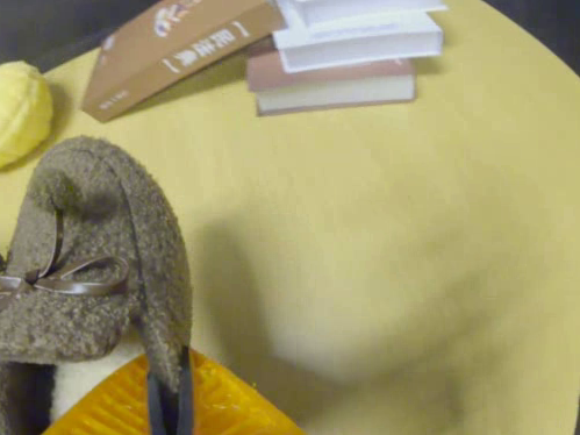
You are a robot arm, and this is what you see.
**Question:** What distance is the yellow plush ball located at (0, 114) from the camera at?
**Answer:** 35.3 cm.

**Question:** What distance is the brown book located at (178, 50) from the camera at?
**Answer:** 34.9 cm.

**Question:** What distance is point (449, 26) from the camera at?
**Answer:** 41.9 cm.

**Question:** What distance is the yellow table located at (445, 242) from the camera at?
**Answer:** 30.6 cm.

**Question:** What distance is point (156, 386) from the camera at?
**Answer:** 10.8 cm.

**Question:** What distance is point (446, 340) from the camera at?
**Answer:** 27.1 cm.

